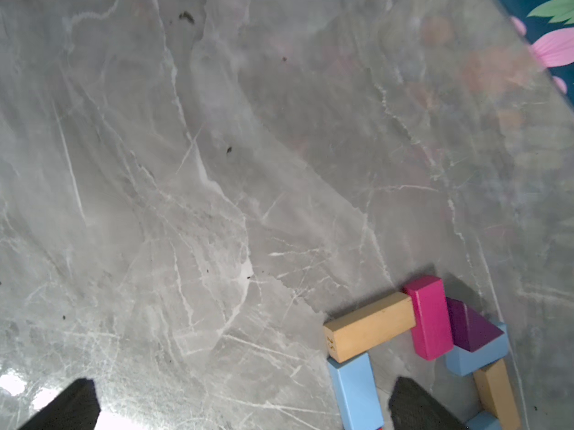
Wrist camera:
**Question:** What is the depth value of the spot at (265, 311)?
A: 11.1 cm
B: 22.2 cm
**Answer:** B

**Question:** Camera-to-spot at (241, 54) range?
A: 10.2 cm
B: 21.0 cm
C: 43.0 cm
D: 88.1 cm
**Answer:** B

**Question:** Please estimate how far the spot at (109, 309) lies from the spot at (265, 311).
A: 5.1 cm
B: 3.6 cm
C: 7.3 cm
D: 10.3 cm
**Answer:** D

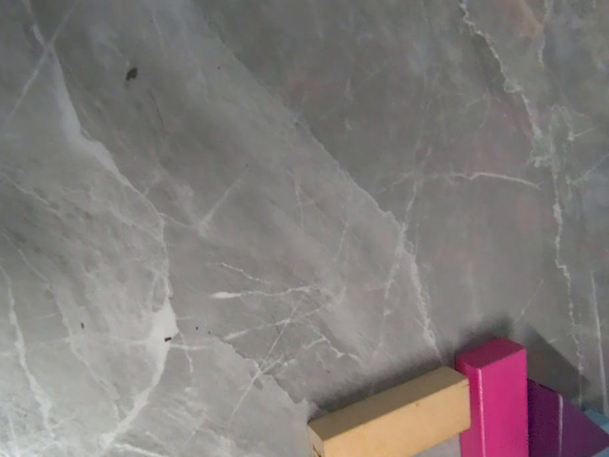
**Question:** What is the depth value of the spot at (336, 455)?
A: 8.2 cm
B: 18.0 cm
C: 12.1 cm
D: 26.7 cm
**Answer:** B

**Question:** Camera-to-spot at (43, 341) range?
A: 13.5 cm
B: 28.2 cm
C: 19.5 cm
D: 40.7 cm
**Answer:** A

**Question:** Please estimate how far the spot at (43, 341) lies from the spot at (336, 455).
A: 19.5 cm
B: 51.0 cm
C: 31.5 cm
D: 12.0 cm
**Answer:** D

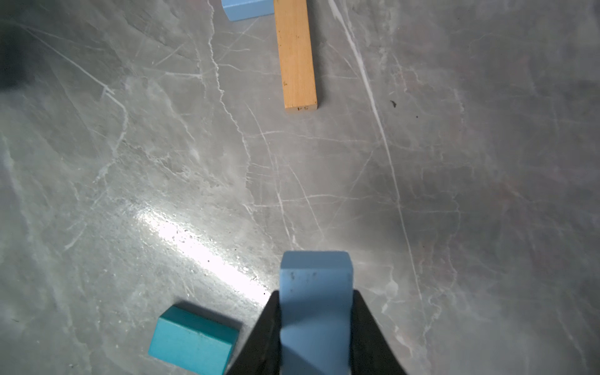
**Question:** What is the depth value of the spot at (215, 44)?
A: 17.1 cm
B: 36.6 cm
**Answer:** A

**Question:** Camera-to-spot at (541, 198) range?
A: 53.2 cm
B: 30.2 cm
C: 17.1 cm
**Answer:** C

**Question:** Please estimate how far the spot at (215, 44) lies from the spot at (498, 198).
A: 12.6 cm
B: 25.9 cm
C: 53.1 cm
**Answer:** B

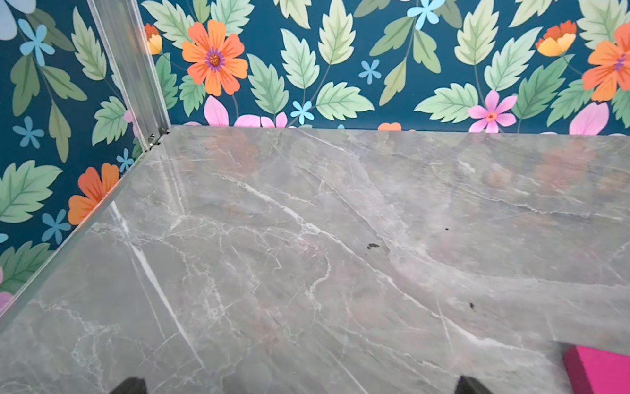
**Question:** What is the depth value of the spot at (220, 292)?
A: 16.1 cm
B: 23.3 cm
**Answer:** B

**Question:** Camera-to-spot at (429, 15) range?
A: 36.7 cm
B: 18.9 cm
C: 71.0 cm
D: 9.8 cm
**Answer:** A

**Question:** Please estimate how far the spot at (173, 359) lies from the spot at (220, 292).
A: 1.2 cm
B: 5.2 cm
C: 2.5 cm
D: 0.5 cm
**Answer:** B

